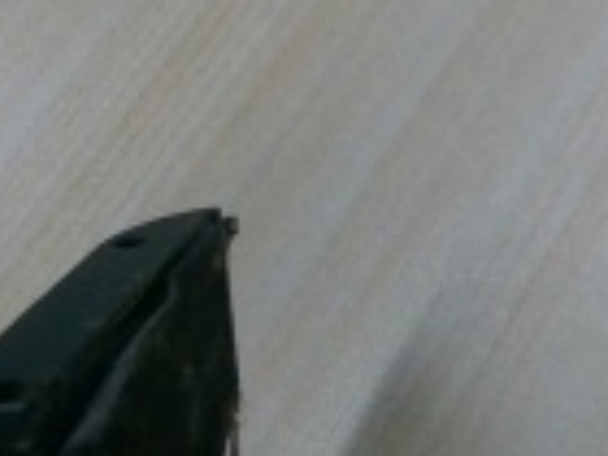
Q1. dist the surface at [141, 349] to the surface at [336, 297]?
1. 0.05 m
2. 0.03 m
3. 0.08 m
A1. 1

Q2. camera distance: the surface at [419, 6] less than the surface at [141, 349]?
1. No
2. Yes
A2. 1

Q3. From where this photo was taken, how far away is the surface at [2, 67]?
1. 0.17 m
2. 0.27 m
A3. 1

